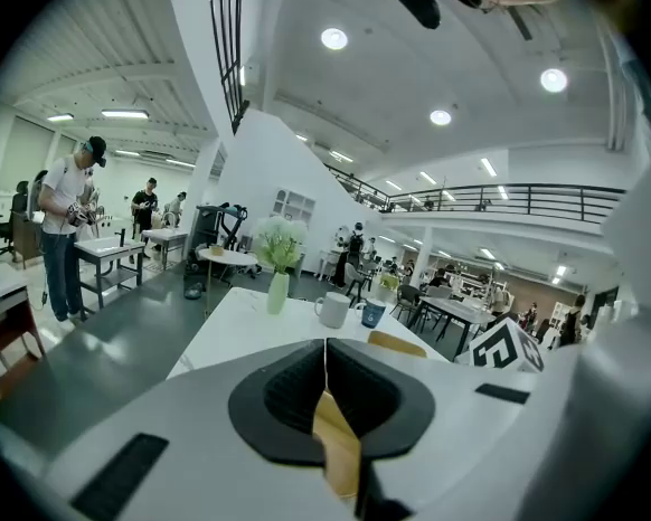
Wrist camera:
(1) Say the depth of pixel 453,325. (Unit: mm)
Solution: 3302 millimetres.
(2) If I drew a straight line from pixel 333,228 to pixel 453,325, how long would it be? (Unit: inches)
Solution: 151.3 inches.
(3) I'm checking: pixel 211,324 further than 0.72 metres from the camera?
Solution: No.
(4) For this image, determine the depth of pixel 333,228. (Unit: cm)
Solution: 431.6 centimetres.
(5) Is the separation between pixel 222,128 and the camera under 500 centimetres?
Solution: Yes.
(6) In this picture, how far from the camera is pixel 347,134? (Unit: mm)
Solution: 5974 millimetres.
